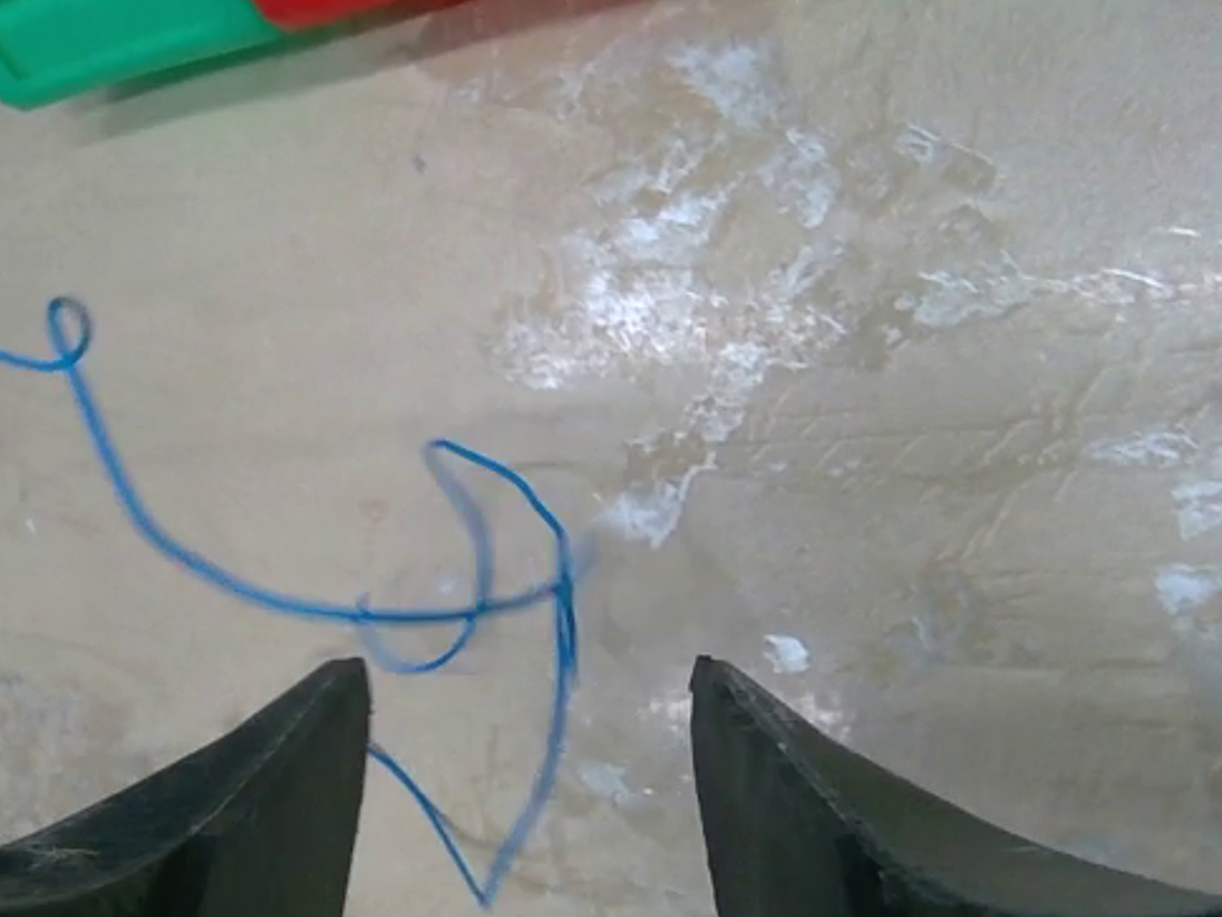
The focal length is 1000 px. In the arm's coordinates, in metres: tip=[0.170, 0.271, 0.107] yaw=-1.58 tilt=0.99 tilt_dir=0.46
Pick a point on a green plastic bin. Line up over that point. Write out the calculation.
Green plastic bin: at (49, 23)
Spot straight below the gripper: (764, 635)
Gap right in the picture: about -0.195 m
Gap up in the picture: about 0.170 m
Picture right, in the arm's axes = (cos(yaw), sin(yaw)) = (cos(-1.58), sin(-1.58)) = (-0.009, -1.000)
Picture up, in the arm's axes = (-sin(yaw), cos(yaw)) = (1.000, -0.009)
Move = gap right * picture right + gap up * picture up = -0.195 * (-0.009, -1.000) + 0.170 * (1.000, -0.009) = (0.172, 0.193) m
New position = tip + move = (0.170, 0.271) + (0.172, 0.193) = (0.342, 0.464) m
Length of the move = sqrt(0.172^2 + 0.193^2) = 0.259 m
Already lined up (within 0.02 m)? 0.259 >= 0.02, so no
